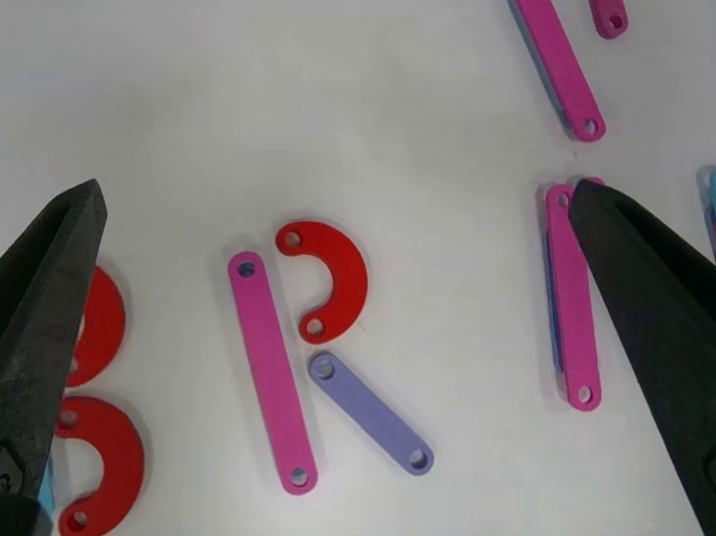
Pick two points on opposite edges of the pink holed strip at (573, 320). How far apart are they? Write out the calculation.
Physical size ≈ 13.0 cm
Edges: (558, 185), (583, 410)
Size in pixels = √((583 - 558)² + (410 - 185)²) = 226 px
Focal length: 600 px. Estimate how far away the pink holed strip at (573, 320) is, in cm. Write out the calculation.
Depth = focal length × physical size / size in pixels = 600 × 13.0 / 226 = 34.5 cm
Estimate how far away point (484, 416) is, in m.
0.338
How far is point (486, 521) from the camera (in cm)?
33.0
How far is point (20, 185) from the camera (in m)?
0.324
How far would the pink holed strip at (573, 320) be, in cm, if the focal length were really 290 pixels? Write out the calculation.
Depth = focal length × physical size / size in pixels = 290 × 13.0 / 226 = 16.7 cm
